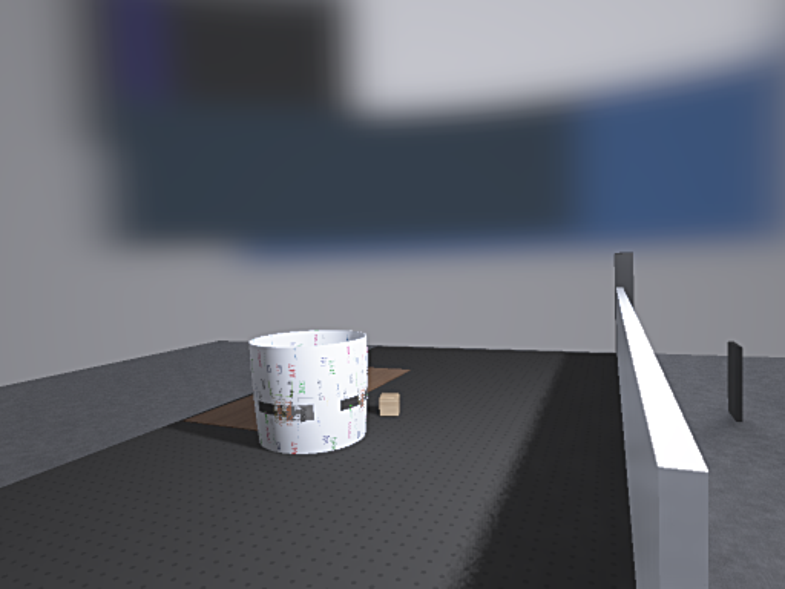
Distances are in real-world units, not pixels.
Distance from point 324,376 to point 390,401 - 25.8 centimetres
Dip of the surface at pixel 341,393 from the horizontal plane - 87 deg
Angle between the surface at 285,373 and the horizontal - 88 deg
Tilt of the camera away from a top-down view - 87 deg
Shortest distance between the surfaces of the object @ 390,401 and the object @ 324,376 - 6.2 centimetres
